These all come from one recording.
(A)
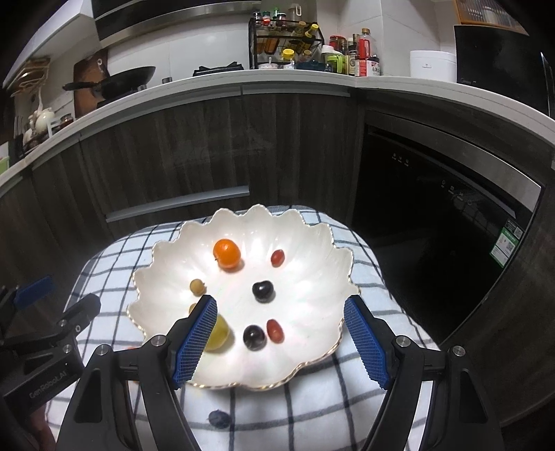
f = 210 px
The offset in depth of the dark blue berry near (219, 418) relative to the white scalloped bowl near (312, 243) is -16 centimeters.
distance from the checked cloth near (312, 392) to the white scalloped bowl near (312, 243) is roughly 20 centimeters
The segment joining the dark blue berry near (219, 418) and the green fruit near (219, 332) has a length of 10 centimeters.
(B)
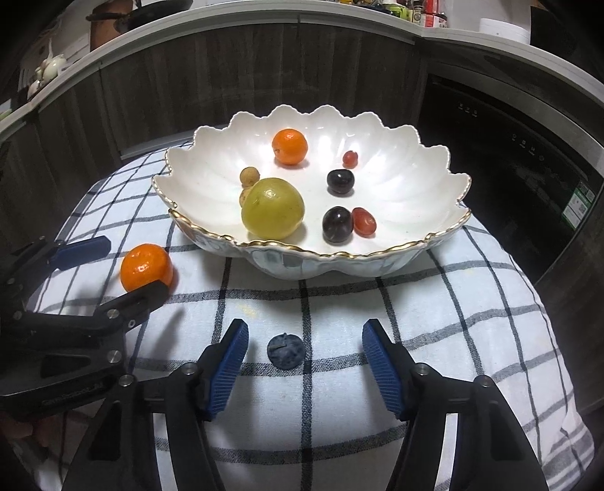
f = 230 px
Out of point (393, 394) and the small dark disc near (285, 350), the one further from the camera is the small dark disc near (285, 350).
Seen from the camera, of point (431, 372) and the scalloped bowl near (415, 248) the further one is the scalloped bowl near (415, 248).
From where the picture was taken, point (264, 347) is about 14 centimeters away.
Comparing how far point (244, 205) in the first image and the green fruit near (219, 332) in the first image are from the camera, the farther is point (244, 205) in the first image.
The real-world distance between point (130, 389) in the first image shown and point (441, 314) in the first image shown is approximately 67 centimeters.
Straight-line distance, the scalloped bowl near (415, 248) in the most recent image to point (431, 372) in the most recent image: 6 centimeters.
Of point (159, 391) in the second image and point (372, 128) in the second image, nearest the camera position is point (159, 391) in the second image.
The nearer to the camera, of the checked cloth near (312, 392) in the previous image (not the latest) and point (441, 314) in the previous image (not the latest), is the checked cloth near (312, 392) in the previous image (not the latest).
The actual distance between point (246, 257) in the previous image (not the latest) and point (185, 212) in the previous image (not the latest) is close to 48 centimeters.
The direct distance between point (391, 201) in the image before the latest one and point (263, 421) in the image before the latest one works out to 64 centimeters.
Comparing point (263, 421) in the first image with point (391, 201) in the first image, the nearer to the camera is point (263, 421) in the first image.
